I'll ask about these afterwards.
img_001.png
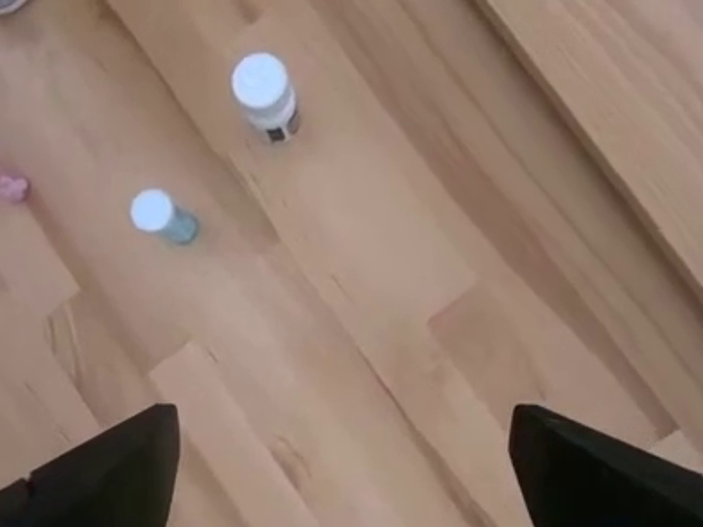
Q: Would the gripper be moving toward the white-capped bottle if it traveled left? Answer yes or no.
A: Yes
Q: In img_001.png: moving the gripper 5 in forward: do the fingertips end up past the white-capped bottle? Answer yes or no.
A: No
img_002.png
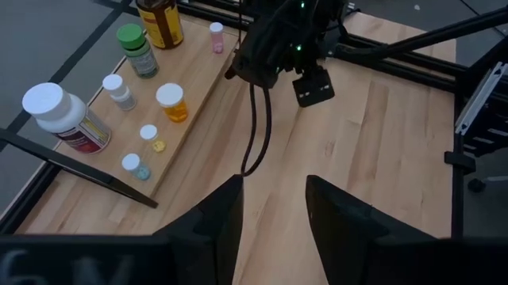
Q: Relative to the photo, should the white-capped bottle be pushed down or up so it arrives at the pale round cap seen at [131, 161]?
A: down
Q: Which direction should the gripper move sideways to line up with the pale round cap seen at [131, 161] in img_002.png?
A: left
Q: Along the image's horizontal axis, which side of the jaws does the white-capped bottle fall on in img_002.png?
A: left
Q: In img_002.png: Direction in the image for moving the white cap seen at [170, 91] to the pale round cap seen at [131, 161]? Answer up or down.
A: down
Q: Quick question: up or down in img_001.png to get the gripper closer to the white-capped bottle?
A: up
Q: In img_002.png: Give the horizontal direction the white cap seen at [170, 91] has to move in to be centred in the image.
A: right
